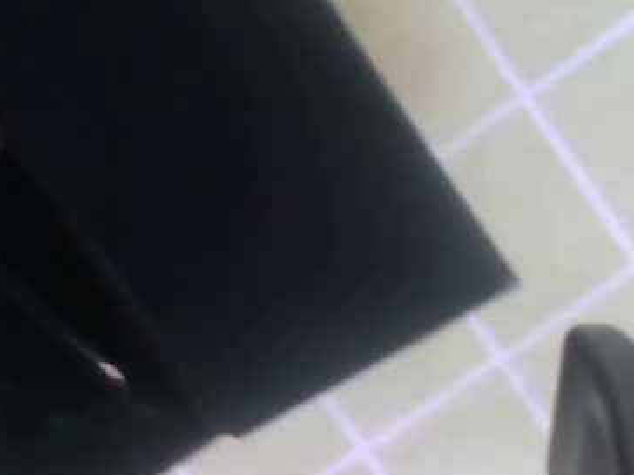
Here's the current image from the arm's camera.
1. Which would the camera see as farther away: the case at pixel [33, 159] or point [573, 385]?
case at pixel [33, 159]
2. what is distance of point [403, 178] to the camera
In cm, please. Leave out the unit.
21.0
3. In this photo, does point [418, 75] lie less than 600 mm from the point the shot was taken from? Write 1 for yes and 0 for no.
1
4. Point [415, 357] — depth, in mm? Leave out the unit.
263
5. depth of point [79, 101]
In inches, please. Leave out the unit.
8.0
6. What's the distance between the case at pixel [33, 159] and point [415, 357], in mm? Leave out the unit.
108
